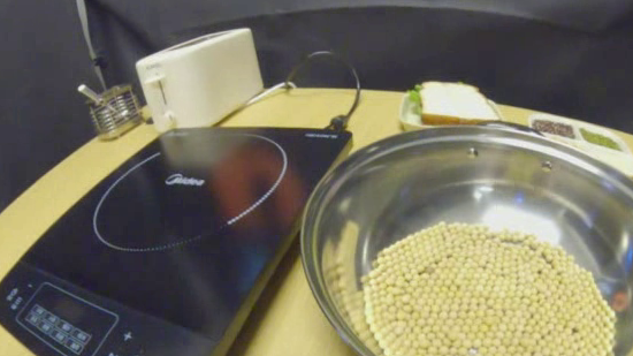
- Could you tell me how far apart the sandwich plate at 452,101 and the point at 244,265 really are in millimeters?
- about 419 mm
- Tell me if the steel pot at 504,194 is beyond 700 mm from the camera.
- no
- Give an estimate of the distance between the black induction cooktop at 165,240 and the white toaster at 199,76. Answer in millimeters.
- about 354 mm
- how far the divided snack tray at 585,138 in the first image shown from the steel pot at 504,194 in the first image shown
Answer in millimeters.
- about 293 mm
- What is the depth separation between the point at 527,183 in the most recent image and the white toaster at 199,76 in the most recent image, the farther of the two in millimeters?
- about 226 mm
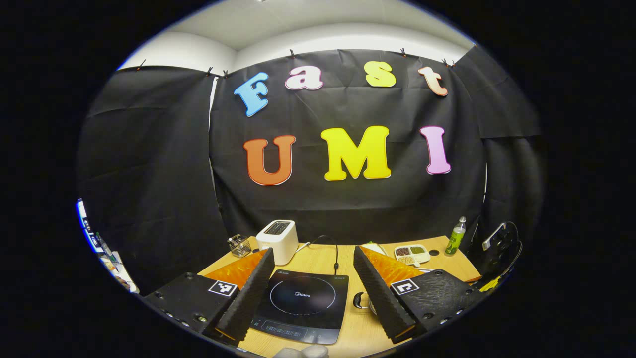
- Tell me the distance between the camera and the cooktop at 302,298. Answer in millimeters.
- about 342 mm
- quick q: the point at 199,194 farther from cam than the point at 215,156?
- no
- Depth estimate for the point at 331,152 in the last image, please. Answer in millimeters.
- about 789 mm
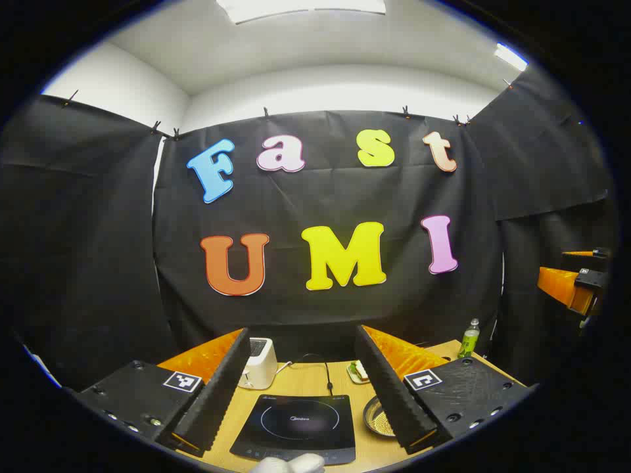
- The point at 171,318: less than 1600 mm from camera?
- yes
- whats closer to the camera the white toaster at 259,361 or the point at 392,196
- the white toaster at 259,361
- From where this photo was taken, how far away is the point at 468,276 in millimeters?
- about 826 mm
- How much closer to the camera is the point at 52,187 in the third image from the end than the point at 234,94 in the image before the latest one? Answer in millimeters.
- 324 mm
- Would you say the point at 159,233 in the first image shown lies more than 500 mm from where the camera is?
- no
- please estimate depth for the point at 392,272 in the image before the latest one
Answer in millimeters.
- about 90 mm
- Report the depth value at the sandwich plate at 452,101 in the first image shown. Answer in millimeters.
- about 510 mm
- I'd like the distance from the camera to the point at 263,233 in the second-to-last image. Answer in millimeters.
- about 591 mm
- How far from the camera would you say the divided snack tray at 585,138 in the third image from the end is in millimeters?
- about 452 mm
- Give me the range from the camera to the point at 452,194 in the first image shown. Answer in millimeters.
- about 306 mm
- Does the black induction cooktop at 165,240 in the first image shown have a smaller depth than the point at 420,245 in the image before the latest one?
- yes
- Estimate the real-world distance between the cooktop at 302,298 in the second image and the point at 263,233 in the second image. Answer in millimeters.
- about 338 mm
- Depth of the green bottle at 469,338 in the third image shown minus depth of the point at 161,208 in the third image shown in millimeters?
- about -339 mm
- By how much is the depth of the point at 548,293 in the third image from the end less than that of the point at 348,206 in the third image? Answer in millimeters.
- 672 mm
